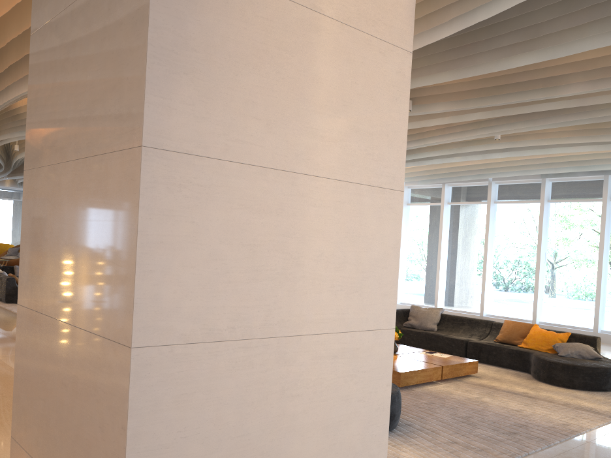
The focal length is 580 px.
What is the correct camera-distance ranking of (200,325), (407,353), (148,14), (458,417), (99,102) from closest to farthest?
(148,14) → (200,325) → (99,102) → (458,417) → (407,353)

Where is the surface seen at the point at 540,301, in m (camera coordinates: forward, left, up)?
(12.94, -5.35, -1.66)

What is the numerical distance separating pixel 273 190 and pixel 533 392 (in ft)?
19.3

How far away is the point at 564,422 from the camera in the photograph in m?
5.57

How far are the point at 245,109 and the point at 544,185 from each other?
1229 cm

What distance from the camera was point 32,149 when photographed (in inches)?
106

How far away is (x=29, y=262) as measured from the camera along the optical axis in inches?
104

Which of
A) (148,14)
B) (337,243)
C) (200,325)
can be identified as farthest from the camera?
(337,243)

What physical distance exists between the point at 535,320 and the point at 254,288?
40.0 feet

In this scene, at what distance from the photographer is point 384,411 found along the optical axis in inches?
101

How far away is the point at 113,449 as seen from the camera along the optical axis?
6.07 feet

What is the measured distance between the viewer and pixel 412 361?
731cm

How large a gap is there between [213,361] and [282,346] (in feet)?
1.00

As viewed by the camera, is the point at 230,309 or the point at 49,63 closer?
the point at 230,309

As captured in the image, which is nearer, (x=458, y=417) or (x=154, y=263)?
(x=154, y=263)

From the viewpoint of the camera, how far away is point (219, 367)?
6.57 feet

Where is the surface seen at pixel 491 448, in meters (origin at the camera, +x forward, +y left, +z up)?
(4.69, -1.56, -1.84)

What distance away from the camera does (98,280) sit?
2019 mm

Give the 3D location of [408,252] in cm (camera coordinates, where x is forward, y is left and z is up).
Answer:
(1610, -290, -65)

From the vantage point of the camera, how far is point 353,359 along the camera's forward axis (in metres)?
2.43

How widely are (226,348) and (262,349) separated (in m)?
0.16

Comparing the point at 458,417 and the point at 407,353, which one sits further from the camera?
the point at 407,353

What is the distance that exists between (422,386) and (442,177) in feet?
28.4
